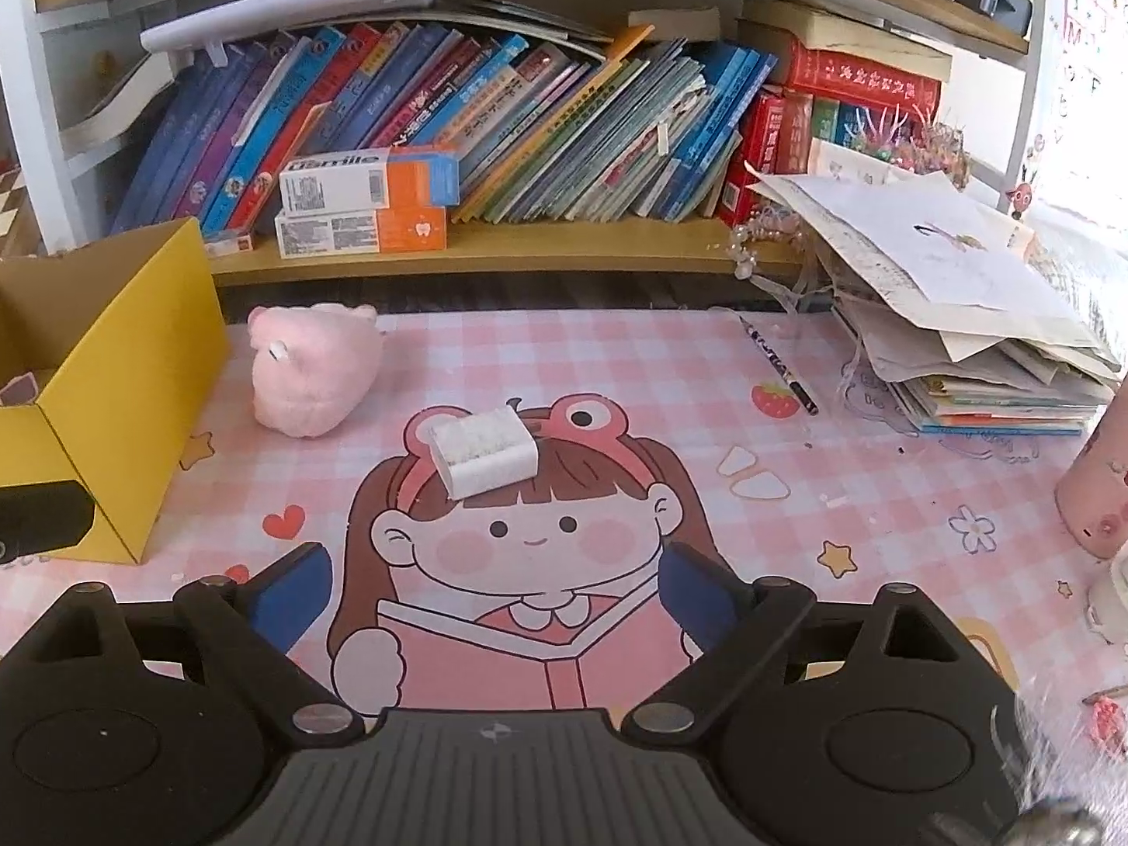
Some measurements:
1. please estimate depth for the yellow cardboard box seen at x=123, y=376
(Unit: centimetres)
About 27.2 cm from the camera.
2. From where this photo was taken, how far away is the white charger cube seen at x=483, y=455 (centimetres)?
Around 30.7 cm.
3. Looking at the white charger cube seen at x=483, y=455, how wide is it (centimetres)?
About 5.5 cm, judging by the image.
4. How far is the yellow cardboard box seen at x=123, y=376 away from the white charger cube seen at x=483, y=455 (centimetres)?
Approximately 20.6 cm.
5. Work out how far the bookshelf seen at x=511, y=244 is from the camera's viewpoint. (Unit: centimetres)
Roughly 47.8 cm.
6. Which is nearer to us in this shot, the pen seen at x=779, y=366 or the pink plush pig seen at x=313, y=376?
I'd say the pink plush pig.
